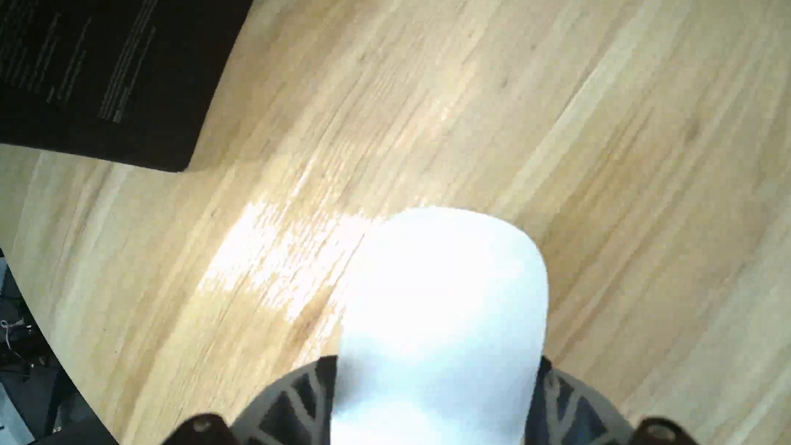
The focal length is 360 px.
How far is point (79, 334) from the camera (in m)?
0.19
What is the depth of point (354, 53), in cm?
15.6
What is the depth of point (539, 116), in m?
0.15
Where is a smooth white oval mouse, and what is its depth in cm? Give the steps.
Pixel: (447, 285)
Edge pixels: (339, 354), (535, 377)
Span in pixels = √((535 - 339)² + (377 - 354)²) = 197 px
Real span ≈ 5.7 cm
Depth = focal length × real span / span in pixels = 360 × 5.7 / 197 = 10.4 cm
